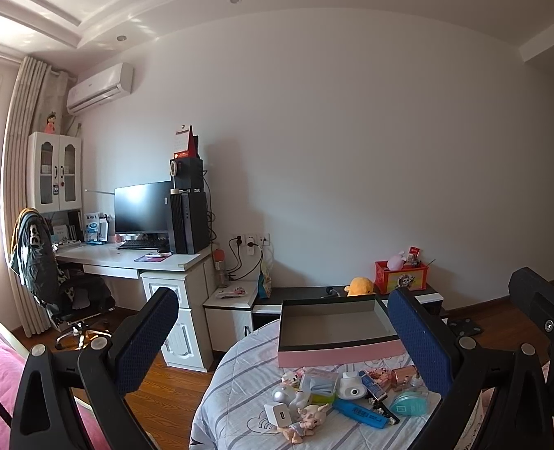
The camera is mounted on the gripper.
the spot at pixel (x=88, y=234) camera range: 184.1 centimetres
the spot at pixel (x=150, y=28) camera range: 146.3 centimetres
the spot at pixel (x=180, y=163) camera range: 143.2 centimetres
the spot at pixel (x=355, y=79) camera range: 153.2 centimetres
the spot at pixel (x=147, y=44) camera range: 165.8 centimetres
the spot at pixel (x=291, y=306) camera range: 69.7 centimetres
